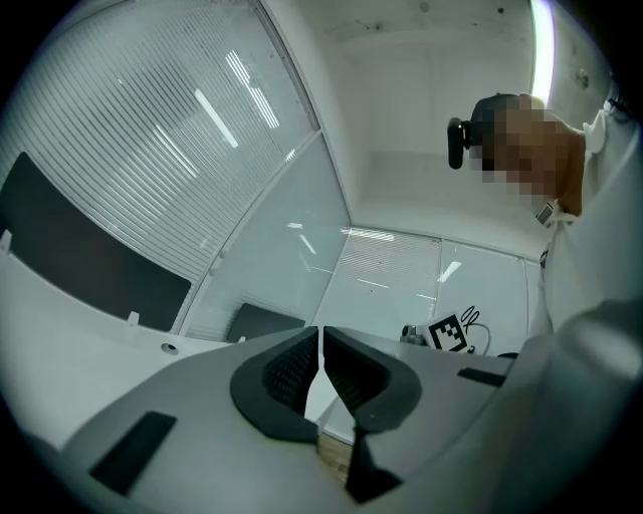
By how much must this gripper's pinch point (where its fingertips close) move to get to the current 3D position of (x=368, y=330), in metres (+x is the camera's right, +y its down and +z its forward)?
(0.466, 0.711, 1.261)

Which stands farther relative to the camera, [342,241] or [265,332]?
[342,241]

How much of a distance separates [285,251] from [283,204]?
32.1cm

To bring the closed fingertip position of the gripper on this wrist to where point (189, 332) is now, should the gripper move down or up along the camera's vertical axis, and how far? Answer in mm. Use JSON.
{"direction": "down", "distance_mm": 313}

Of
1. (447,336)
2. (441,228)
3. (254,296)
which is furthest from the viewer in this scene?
(441,228)

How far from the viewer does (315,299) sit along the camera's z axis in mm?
1581

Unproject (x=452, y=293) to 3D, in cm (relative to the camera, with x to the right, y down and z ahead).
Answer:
(136.3, 41.2, 124.7)

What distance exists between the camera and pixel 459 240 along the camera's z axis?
1.424 metres

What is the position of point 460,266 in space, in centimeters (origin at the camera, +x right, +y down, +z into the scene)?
(155.6, 14.2, 132.8)

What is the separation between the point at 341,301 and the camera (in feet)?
5.285

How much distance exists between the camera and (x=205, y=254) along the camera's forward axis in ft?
1.882

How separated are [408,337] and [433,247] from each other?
5.861 feet

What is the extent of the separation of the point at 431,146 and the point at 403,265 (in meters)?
2.047

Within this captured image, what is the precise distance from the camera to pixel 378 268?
5.412 ft

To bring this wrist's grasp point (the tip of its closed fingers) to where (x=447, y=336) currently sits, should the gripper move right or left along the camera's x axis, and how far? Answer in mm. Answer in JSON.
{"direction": "right", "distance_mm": 171}

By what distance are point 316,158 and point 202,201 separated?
0.954 m

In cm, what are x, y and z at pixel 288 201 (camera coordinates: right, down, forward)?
(-21.0, -35.2, 97.1)

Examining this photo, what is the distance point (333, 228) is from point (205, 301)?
1311 mm

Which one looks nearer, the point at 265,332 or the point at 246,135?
the point at 246,135

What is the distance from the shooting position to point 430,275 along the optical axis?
1408 millimetres

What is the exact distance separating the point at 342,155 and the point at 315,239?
0.934 meters

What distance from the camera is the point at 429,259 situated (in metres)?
1.486

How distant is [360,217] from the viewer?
206.4 centimetres

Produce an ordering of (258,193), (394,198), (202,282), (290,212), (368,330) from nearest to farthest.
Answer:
1. (202,282)
2. (258,193)
3. (290,212)
4. (368,330)
5. (394,198)

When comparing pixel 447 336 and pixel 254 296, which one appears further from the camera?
pixel 254 296

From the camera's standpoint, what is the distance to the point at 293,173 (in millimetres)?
949

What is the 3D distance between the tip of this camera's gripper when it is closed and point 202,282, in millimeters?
699
